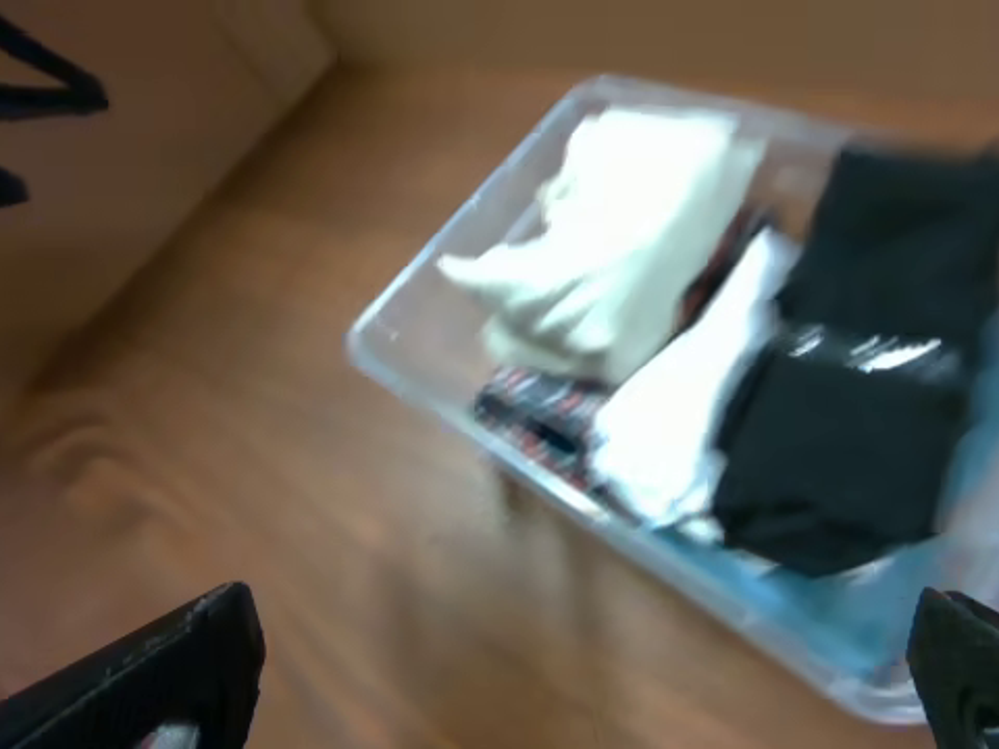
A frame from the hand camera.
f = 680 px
Robot, how far forward along the tool axis is the black garment at <841, 435> from your fingertips?
Answer:
20.2 cm
Which direction and how far sideways to align the fingertips with the black garment at <841, 435>?
Answer:
11.0 cm right
